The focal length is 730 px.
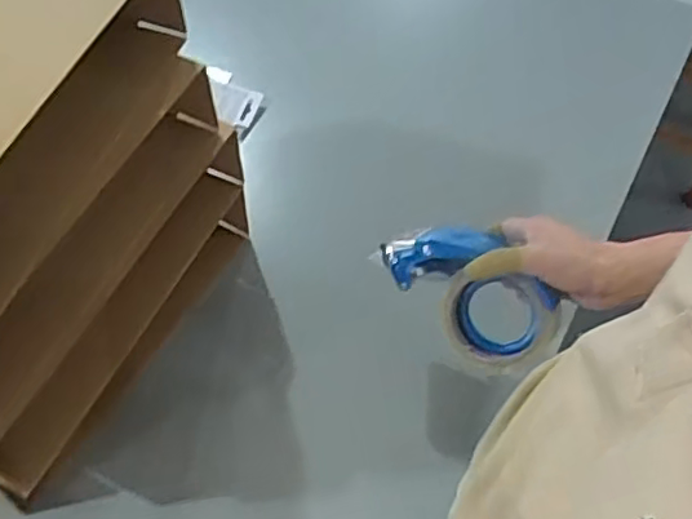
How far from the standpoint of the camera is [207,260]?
0.759 metres

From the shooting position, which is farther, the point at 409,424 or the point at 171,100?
the point at 409,424

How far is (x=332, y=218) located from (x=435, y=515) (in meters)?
0.495

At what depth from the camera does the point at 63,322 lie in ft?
1.747

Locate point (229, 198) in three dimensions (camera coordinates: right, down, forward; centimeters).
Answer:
(-11.3, -5.9, 70.0)

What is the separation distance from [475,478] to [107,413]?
361mm

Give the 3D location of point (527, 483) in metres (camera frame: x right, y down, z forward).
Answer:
(0.104, 0.128, 0.415)

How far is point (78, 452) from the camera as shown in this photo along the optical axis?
656 millimetres

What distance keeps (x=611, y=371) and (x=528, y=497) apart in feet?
0.324

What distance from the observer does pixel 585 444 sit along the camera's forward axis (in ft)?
1.165

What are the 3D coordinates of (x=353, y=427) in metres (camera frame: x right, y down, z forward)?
(0.007, 0.157, 0.675)

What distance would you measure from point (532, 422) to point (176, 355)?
373 mm

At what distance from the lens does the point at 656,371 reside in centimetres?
30.1

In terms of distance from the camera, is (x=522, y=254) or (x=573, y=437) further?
(x=522, y=254)

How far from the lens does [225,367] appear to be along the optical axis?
701mm

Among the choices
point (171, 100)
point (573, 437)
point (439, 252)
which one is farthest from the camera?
point (439, 252)

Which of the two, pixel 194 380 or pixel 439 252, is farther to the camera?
pixel 194 380

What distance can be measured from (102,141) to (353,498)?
14.47 inches

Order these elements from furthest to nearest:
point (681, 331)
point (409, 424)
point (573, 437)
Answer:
point (409, 424) → point (573, 437) → point (681, 331)

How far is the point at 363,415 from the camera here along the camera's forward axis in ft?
2.237

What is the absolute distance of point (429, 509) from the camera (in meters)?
0.639

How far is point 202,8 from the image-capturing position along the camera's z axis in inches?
41.25

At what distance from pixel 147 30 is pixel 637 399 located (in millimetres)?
466
